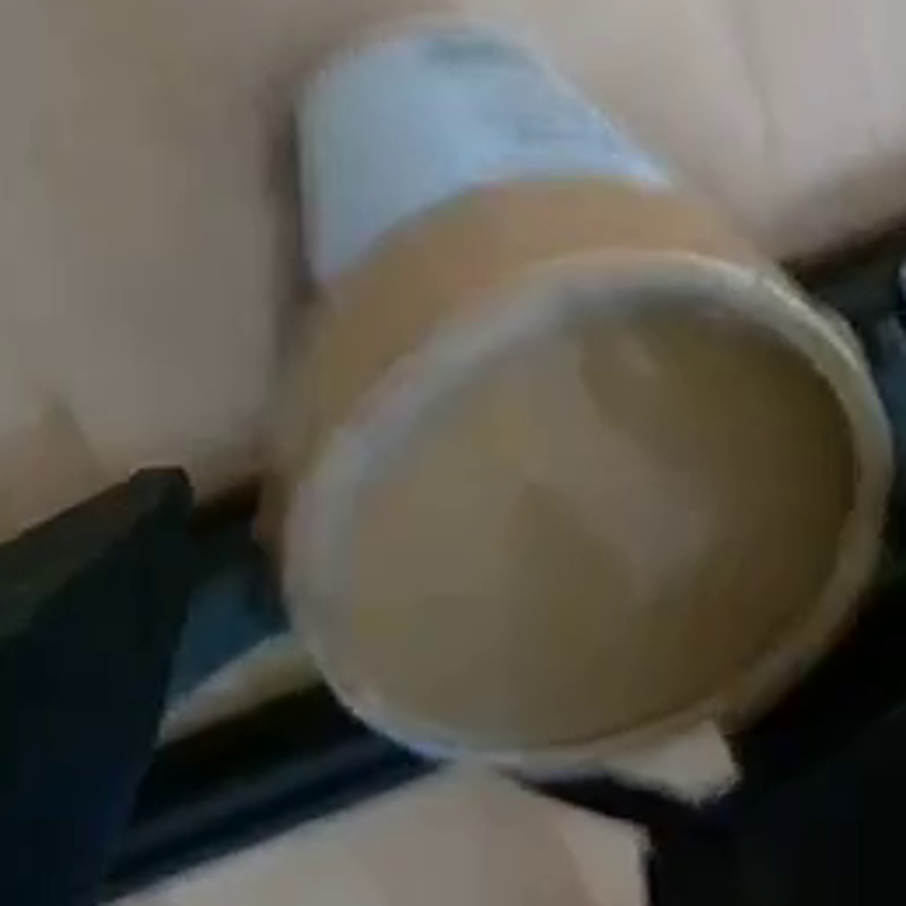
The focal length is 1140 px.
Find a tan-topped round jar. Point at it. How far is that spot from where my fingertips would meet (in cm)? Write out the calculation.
Where the fingertips would meet: at (577, 528), depth ≈ 10.9 cm
Tan-topped round jar: at (550, 487), depth ≈ 10.7 cm
Ahead = object depth − fingertip depth = 10.7 − 10.9 = -0.2 cm
Right of the fingertips ≈ -0.3 cm
Down from the fingertips ≈ -0.4 cm
Straight-line distance = √(ahead² + right² + down²) = √((-0.2)² + (-0.3)² + (-0.4)²) = 0.5 cm
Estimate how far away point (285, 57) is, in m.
0.191
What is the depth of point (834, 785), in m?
0.130
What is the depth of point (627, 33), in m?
0.199
